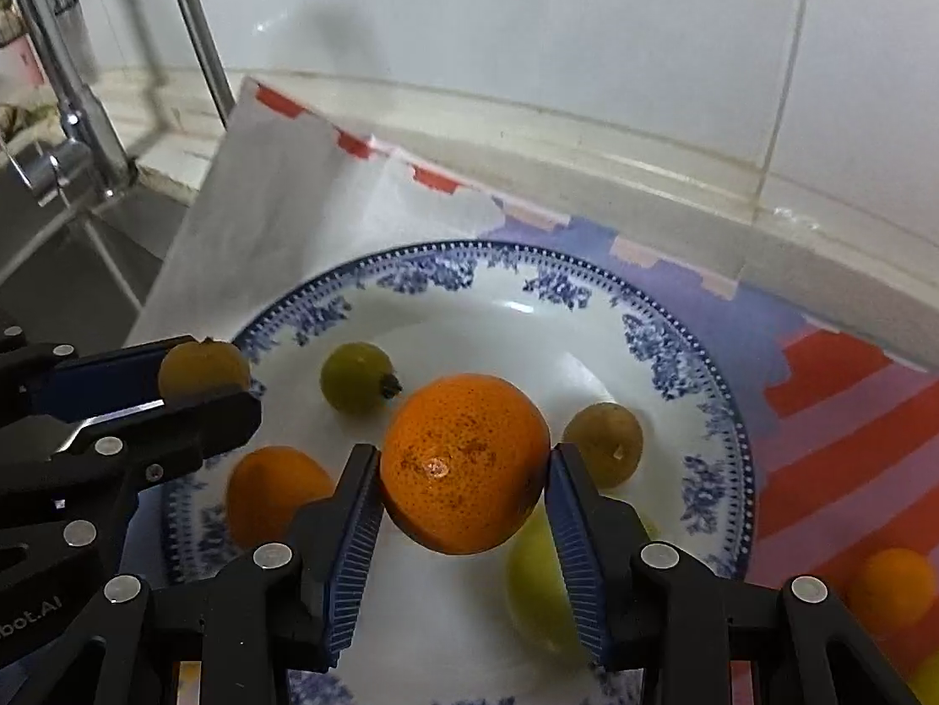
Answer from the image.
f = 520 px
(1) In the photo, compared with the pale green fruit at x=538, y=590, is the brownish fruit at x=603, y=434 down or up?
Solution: up
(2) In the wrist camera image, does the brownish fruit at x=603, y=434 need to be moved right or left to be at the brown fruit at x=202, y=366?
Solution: left
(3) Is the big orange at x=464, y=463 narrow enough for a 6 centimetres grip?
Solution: yes
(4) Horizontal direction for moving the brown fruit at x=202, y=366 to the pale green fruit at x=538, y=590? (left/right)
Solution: right
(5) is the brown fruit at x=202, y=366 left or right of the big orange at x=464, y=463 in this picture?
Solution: left
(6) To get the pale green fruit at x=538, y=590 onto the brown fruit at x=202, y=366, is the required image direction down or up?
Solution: up
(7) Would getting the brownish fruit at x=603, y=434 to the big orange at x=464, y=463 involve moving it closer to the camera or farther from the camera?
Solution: closer
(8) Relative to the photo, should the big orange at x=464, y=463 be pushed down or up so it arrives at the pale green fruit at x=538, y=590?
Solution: down
